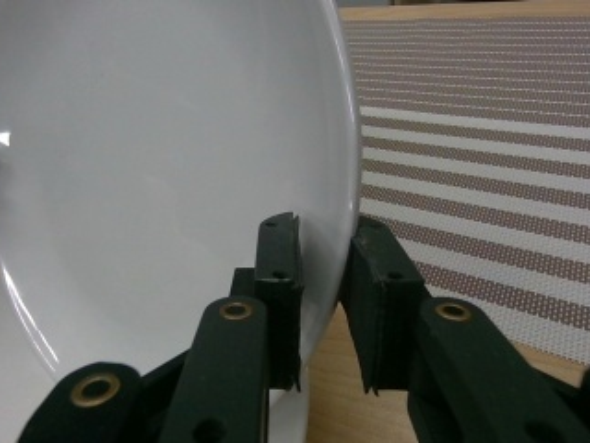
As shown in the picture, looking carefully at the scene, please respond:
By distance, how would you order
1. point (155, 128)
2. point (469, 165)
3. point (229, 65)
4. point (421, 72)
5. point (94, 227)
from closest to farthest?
point (229, 65) < point (155, 128) < point (94, 227) < point (469, 165) < point (421, 72)

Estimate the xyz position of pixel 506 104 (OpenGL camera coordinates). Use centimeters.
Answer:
(13.9, 7.7, -26.7)

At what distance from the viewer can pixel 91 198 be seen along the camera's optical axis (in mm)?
174

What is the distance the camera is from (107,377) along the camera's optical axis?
0.057 m

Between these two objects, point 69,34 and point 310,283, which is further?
point 69,34

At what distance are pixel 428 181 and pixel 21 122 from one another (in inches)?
8.34

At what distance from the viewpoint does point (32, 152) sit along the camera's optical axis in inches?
7.16

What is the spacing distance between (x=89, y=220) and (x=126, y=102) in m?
0.056

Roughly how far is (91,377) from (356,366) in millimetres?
131

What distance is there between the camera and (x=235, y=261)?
122 mm

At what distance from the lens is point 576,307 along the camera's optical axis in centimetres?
16.7

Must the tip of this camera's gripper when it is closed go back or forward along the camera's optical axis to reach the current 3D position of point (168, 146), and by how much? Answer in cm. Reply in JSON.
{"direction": "forward", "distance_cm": 3.2}

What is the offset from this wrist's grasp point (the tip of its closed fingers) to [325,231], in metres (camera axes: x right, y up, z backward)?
(0.001, 0.004, 0.023)

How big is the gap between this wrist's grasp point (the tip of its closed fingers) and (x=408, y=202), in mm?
128

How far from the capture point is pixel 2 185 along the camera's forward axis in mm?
185

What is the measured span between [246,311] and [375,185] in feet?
0.603

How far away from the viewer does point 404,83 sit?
0.309 meters

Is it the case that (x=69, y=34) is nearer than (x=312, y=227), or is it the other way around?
(x=312, y=227)

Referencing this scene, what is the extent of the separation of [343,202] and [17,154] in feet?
0.568

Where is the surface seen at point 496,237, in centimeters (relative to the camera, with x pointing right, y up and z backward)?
(9.9, -0.8, -19.8)

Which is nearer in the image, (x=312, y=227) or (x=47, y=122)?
(x=312, y=227)

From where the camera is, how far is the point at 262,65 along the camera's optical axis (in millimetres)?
105

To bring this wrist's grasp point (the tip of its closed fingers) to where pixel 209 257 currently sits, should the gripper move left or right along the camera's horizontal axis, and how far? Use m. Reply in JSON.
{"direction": "left", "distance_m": 0.034}

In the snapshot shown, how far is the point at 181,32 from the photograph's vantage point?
5.12 inches

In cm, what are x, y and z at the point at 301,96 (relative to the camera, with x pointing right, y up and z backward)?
(0.1, 3.0, -9.6)

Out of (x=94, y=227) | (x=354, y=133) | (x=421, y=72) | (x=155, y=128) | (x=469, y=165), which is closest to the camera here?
(x=354, y=133)

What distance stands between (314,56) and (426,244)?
5.41 inches
